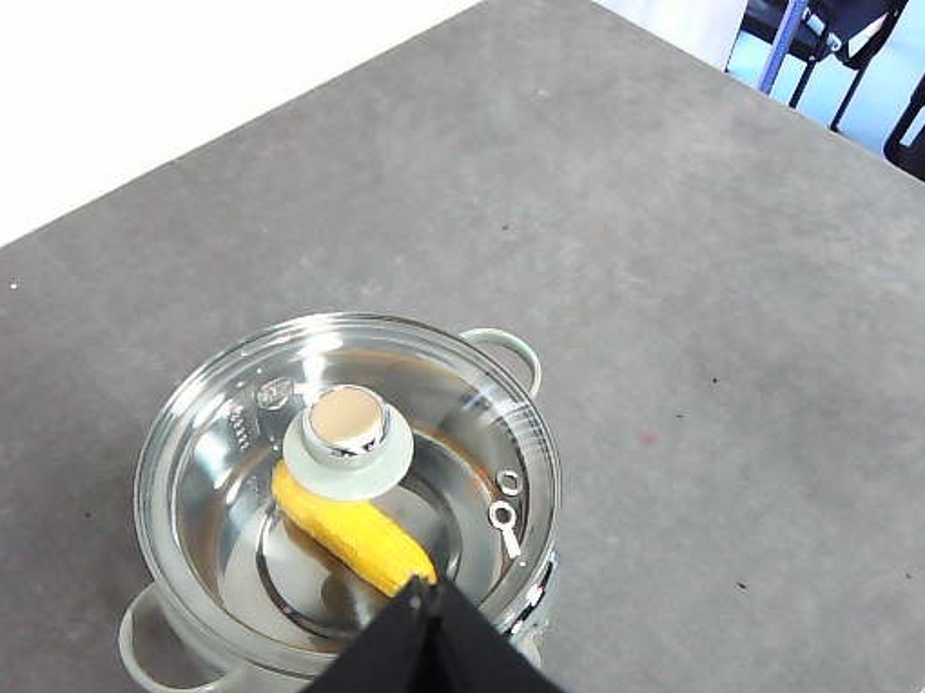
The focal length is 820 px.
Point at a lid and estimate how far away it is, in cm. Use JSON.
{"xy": [389, 412], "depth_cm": 44.9}
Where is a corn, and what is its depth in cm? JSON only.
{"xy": [352, 530], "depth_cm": 50.8}
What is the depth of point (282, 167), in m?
0.836
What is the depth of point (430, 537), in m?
0.553
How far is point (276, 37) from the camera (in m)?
0.835
